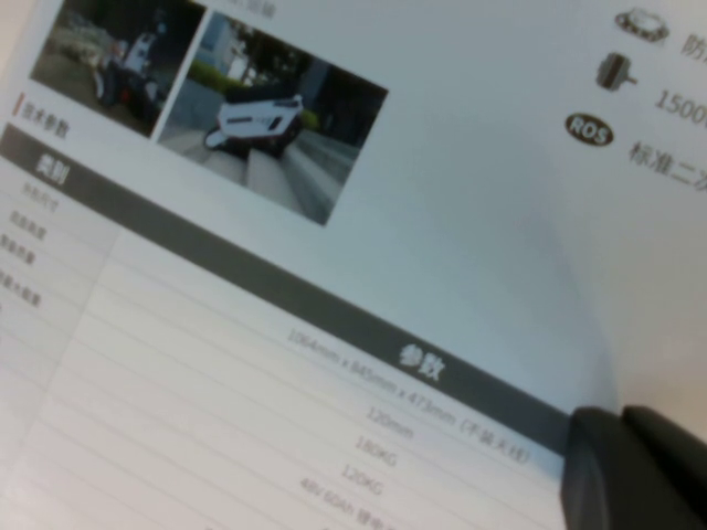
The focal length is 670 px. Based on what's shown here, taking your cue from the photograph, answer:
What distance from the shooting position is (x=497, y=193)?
131 millimetres

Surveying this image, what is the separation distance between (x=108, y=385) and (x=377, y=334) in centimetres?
5.9

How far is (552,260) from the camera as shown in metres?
0.129

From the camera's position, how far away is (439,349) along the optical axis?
13.1cm

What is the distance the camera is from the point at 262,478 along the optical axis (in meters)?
0.137

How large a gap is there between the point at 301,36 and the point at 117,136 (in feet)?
0.148

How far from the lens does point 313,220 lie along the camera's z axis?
137 mm

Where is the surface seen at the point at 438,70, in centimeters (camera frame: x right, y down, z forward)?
(1.7, -4.2, 13.5)

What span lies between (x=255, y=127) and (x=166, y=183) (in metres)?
0.023

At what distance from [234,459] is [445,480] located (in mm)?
43

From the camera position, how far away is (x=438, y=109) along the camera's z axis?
0.134 metres

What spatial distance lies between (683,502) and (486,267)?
0.186 feet

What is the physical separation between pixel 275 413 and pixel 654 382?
7.3cm

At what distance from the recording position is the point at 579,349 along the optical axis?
12.7 centimetres

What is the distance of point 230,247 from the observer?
0.458ft

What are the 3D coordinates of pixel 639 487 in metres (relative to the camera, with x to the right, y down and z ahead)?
(0.038, 0.027, 0.089)

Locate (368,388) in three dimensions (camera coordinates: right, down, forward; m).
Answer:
(0.003, 0.022, 0.133)

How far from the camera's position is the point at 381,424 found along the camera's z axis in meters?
0.133
